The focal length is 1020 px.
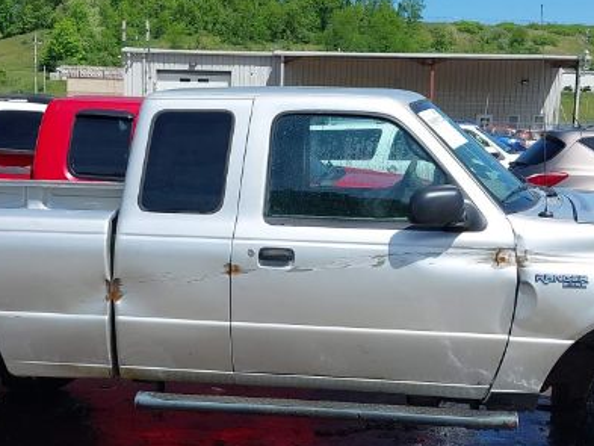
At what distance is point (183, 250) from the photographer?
16.1 ft

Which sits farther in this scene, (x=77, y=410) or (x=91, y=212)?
(x=77, y=410)

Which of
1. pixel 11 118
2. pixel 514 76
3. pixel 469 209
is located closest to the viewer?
pixel 469 209

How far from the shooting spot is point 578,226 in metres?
4.75

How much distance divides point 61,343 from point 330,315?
1396 mm

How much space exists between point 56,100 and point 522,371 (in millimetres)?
4779

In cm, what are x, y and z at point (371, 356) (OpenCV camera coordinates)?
(35, 64, 485)

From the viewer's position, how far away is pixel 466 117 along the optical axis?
48.1 metres

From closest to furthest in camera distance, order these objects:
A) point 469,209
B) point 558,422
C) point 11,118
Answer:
point 469,209 < point 558,422 < point 11,118

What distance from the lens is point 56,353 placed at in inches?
202

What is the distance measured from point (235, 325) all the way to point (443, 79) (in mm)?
44185

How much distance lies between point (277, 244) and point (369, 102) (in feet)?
2.75

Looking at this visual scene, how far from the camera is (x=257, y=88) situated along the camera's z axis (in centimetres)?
539

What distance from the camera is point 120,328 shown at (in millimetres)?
5011

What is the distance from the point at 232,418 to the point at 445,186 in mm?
2570

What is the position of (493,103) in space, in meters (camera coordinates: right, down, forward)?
(9.06, -5.49, 47.78)

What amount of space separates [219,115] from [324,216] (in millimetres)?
755

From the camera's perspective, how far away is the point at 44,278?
16.5 ft

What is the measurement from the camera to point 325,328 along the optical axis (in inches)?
190

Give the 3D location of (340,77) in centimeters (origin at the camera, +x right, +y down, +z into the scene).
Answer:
(189, -630, 4479)

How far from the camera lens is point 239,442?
6.05 metres

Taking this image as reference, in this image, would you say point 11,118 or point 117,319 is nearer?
point 117,319

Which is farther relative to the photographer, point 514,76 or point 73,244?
point 514,76
